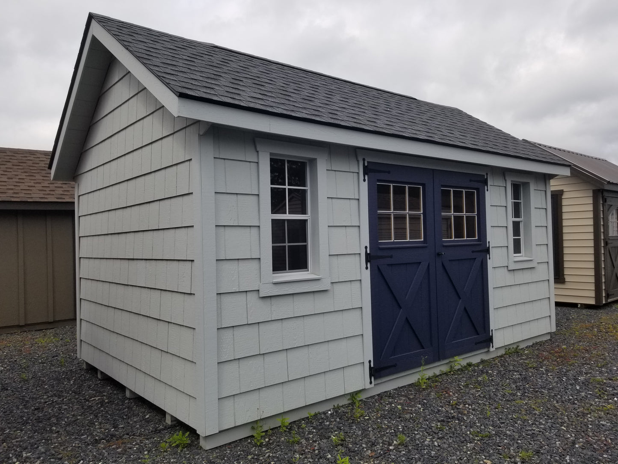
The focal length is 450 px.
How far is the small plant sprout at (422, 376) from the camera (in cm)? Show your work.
Edge pixels: (424, 357), (417, 385)
True size ≈ 32.5 cm
Size in pixels = √((424 - 417)² + (385 - 357)²) = 29 px
Depth = focal length × true size / size in pixels = 450 × 32.5 / 29 = 504.3 cm
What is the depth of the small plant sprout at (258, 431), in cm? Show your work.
Edge pixels: (257, 420), (262, 443)
True size ≈ 19.1 cm
Size in pixels = √((262 - 257)² + (443 - 420)²) = 24 px
Depth = focal length × true size / size in pixels = 450 × 19.1 / 24 = 358.1 cm
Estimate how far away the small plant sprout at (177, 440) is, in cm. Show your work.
Edge pixels: (167, 441), (190, 441)
True size ≈ 18.5 cm
Size in pixels = 190 - 167 = 23 px
Depth = focal length × true size / size in pixels = 450 × 18.5 / 23 = 362.0 cm
